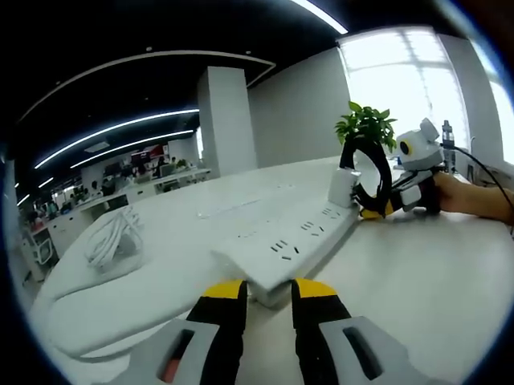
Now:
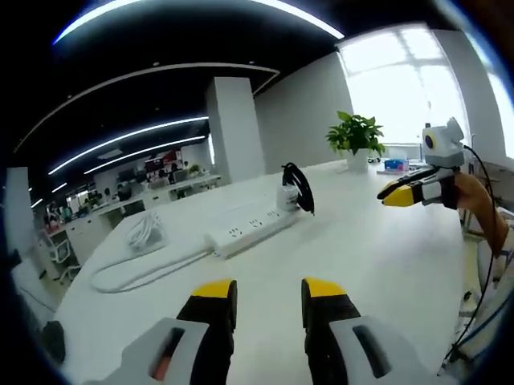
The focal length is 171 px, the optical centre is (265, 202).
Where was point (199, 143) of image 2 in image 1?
[187, 137]
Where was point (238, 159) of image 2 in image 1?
[228, 152]
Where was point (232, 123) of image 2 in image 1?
[224, 115]
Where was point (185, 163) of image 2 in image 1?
[172, 158]
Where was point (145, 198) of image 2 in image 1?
[129, 193]
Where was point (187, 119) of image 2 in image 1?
[176, 112]
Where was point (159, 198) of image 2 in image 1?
[143, 193]
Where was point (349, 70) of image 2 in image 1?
[350, 66]
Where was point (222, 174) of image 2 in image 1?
[211, 168]
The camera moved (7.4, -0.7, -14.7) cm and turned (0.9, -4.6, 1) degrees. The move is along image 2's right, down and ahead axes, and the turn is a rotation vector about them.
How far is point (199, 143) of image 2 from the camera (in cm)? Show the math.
Same point in image 1: (187, 137)
Lens distortion: too large to triangulate
Depth by eye ≈ 482.3 cm
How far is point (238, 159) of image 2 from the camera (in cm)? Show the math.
Same point in image 1: (228, 152)
Lens distortion: small
Corrected for the turn = (228, 152) rotated by (-0.9, 4.6, -1) degrees = (241, 156)
Disparity in x = 241 − 238 = 3 px, too small to triangulate
Depth by eye ≈ 274.1 cm
